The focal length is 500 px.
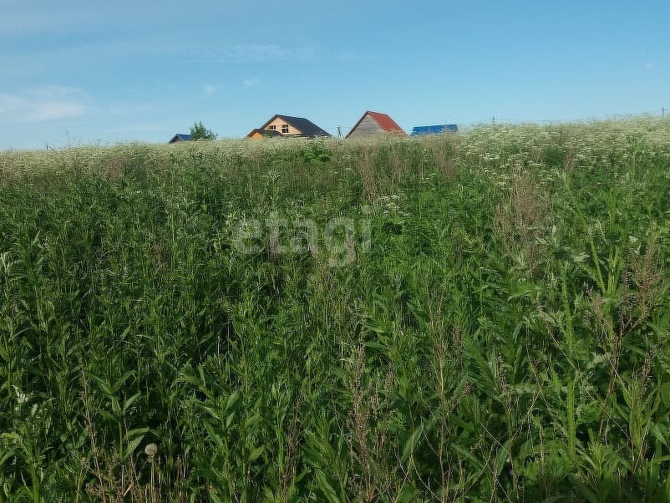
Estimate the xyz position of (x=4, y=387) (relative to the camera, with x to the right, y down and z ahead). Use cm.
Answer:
(-177, 73, 263)

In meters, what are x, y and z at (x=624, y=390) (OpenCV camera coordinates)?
(1.22, 0.58, 2.24)

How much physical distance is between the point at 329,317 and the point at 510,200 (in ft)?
9.86

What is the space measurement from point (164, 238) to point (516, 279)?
3282 mm

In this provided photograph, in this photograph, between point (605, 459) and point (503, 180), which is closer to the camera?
point (605, 459)

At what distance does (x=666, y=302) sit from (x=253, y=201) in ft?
16.9

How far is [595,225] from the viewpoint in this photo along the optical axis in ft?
14.0

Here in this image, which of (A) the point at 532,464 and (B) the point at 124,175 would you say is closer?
(A) the point at 532,464

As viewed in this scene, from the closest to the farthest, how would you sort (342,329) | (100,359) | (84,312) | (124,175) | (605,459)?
1. (605,459)
2. (100,359)
3. (342,329)
4. (84,312)
5. (124,175)

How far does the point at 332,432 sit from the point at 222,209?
463 cm

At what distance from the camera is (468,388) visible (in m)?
2.66

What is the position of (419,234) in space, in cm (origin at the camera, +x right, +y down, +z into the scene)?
(97, -20, 588)

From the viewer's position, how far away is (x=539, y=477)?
2.15 m

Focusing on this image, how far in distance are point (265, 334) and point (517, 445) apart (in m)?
1.57

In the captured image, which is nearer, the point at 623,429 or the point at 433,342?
the point at 623,429

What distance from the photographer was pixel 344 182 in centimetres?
960

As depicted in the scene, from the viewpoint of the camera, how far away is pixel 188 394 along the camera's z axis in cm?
312

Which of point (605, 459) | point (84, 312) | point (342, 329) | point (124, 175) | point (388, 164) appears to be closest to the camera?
point (605, 459)

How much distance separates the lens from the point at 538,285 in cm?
332

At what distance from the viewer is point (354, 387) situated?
6.18 feet

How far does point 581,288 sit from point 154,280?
342 cm

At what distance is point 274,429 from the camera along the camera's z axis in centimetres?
245

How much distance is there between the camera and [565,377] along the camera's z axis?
109 inches
